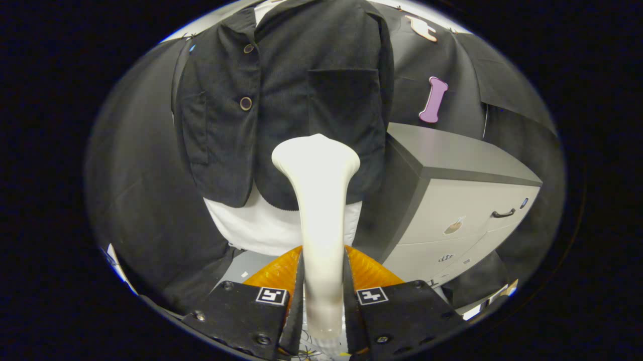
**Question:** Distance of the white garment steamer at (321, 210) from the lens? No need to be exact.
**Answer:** 12 centimetres

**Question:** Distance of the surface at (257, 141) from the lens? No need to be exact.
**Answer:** 22 centimetres

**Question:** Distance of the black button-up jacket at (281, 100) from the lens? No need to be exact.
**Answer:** 19 centimetres

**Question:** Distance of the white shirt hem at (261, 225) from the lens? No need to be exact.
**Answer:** 31 centimetres

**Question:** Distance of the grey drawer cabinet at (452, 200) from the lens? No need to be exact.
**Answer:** 17 centimetres

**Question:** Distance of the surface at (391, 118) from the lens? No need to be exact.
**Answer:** 64 centimetres

